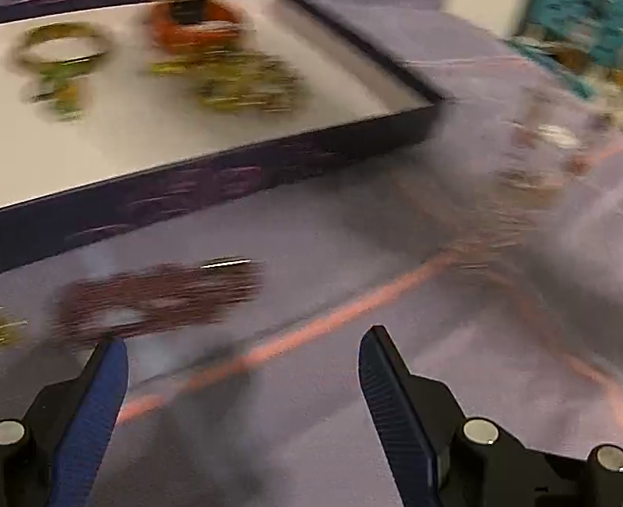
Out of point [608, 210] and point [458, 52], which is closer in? point [608, 210]
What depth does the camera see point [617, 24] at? 68.5 cm
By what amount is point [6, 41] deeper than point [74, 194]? 8.7 cm
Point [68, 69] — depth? 22.4 cm
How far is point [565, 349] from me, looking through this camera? 20.9 cm
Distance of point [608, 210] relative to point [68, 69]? 37.8 cm
